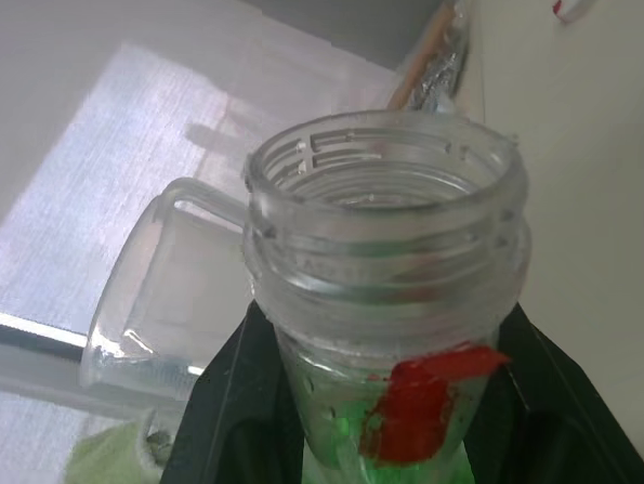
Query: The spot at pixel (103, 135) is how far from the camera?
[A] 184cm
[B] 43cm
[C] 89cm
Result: [C] 89cm
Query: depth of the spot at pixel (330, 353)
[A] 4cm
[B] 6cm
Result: [B] 6cm
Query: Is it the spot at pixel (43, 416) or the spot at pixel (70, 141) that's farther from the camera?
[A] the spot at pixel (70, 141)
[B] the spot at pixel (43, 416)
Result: [A] the spot at pixel (70, 141)
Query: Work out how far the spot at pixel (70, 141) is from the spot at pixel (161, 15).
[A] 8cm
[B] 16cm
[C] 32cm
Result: [C] 32cm
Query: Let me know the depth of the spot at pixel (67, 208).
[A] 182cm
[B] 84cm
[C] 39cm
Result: [B] 84cm
